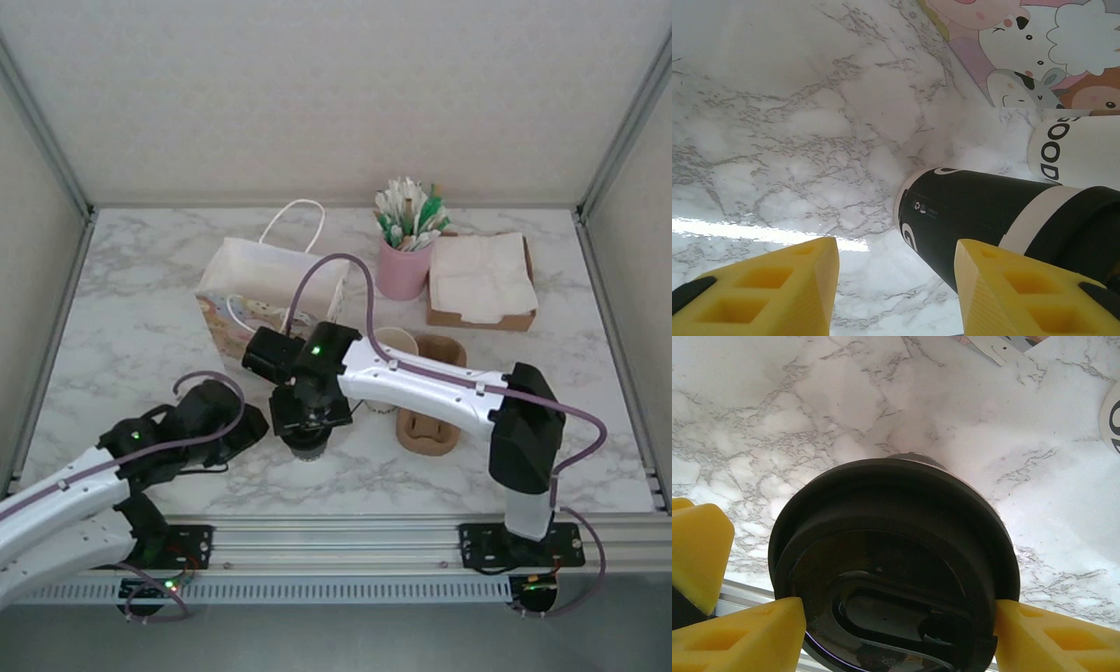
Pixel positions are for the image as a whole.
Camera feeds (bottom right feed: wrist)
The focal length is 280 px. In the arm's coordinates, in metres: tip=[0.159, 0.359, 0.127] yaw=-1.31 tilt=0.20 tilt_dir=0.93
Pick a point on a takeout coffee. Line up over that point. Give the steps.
Takeout coffee: pixel (896, 546)
Spot straight below the gripper: (897, 611)
Error right in the image ≈ 0.000 m
Error up in the image ≈ 0.027 m
Image right, in the arm's axes = (cos(yaw), sin(yaw)) = (cos(-1.31), sin(-1.31)) = (0.258, -0.966)
Image up, in the arm's axes = (-sin(yaw), cos(yaw)) = (0.966, 0.258)
Move = error right * image right + error up * image up = 0.000 * (0.258, -0.966) + 0.027 * (0.966, 0.258) = (0.026, 0.007) m
New position = tip + move = (0.159, 0.359) + (0.026, 0.007) = (0.185, 0.366) m
Length of the move = sqrt(0.026^2 + 0.007^2) = 0.027 m
Lined up before moving (within 0.02 m)? 0.027 >= 0.02, so no
